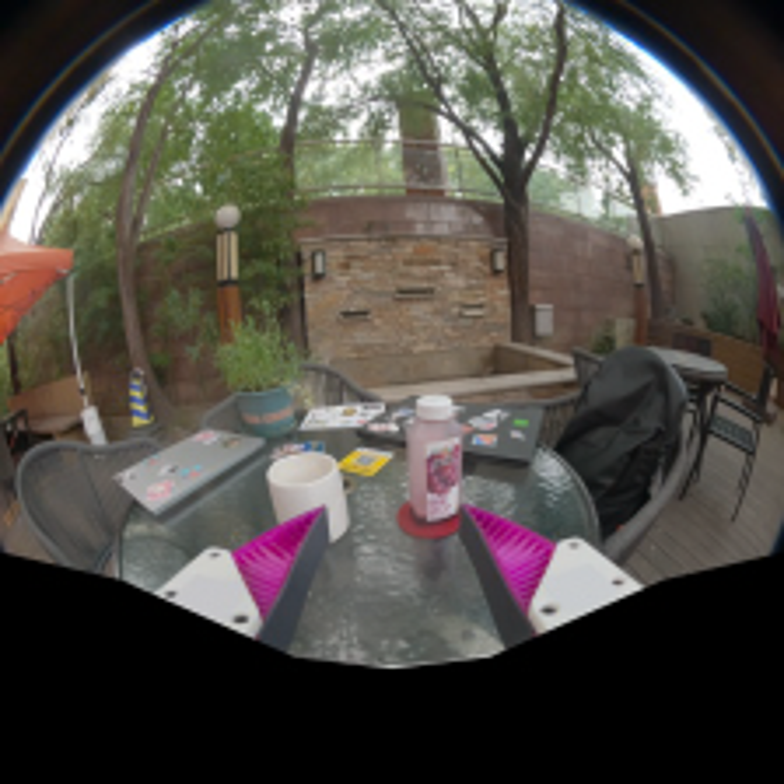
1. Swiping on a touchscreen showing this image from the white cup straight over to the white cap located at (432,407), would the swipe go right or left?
Right.
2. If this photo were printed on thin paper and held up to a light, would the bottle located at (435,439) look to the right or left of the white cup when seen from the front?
Right.
